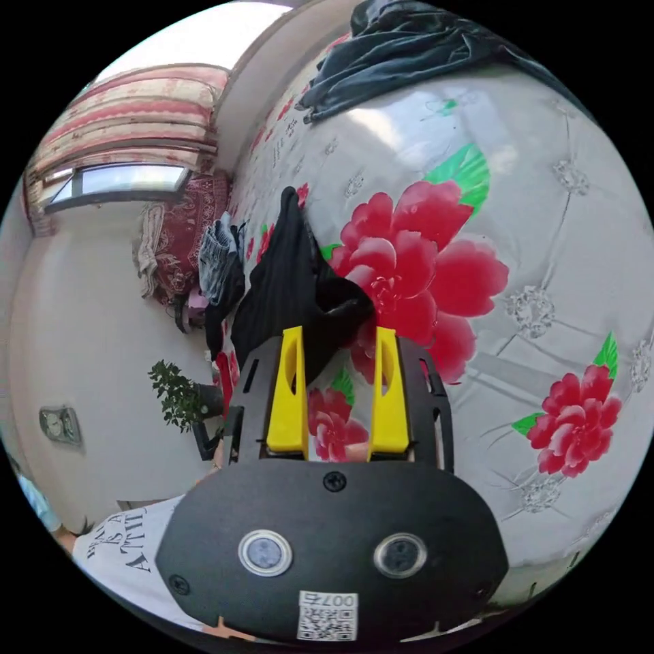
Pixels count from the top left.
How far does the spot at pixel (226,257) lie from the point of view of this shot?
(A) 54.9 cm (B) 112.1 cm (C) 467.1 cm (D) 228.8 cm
(A)
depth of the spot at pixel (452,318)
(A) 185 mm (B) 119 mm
(B)
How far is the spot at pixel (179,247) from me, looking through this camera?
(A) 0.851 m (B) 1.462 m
(A)
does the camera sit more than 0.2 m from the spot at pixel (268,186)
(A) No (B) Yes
(B)
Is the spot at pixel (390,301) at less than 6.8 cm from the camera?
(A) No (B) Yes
(A)
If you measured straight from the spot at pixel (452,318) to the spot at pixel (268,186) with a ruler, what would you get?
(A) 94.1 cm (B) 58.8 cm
(B)
